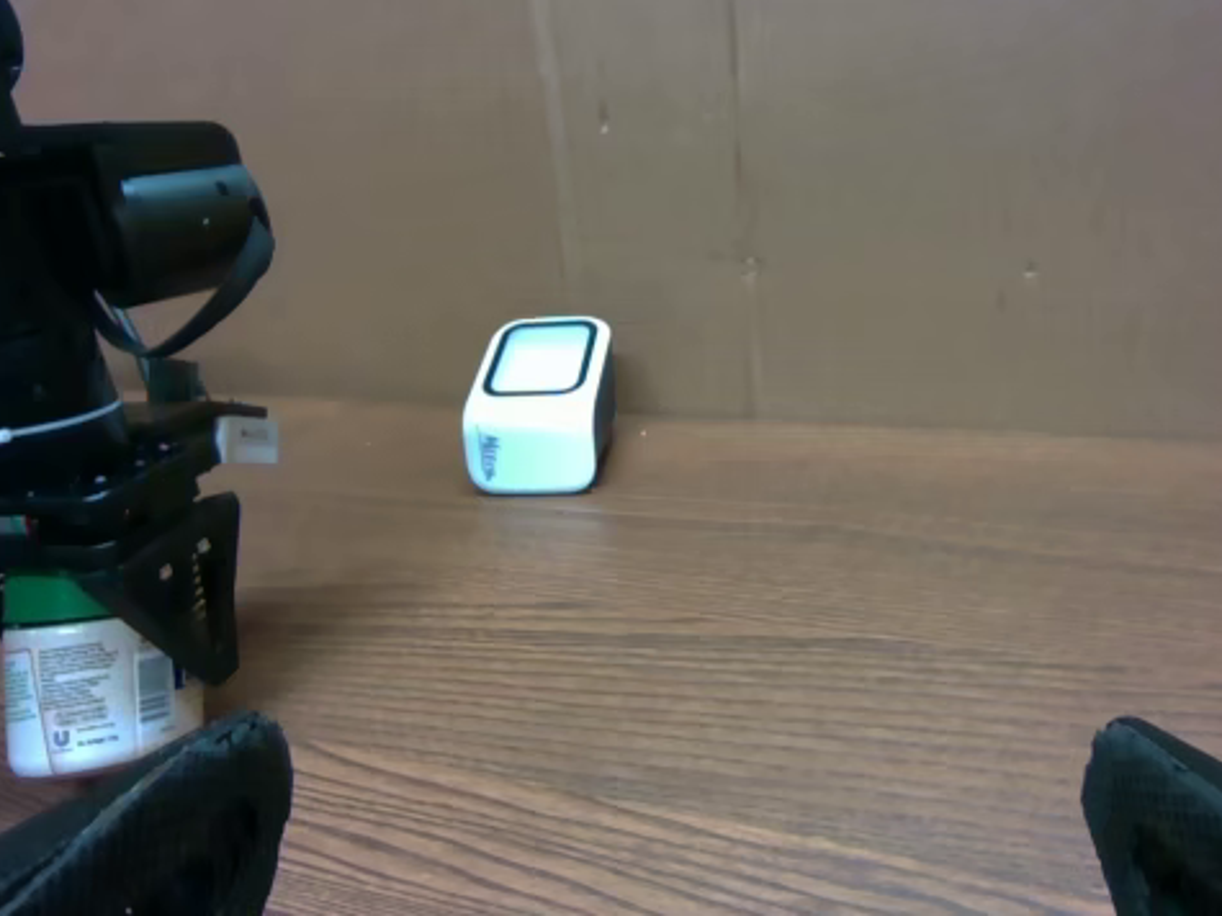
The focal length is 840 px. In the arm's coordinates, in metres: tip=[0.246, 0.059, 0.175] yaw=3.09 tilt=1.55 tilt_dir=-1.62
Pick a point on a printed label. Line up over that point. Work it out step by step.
Printed label: pixel (81, 690)
Spot straight below the gripper: below the image
Offset right in the image ≈ -0.243 m
Offset up in the image ≈ 0.172 m
Image right, in the arm's axes = (cos(yaw), sin(yaw)) = (cos(3.09), sin(3.09)) = (-0.999, 0.052)
Image up, in the arm's axes = (-sin(yaw), cos(yaw)) = (-0.052, -0.999)
Move = offset right × image right + offset up × image up = -0.243 × (-0.999, 0.052) + 0.172 × (-0.052, -0.999) = (0.234, -0.184) m
Target = tip + move = (0.246, 0.059) + (0.234, -0.184) = (0.480, -0.125) m
Length of the move = √(0.234² + (-0.184)²) = 0.298 m
Lined up before the move (within 0.02 m)? 0.298 ≥ 0.02, so no
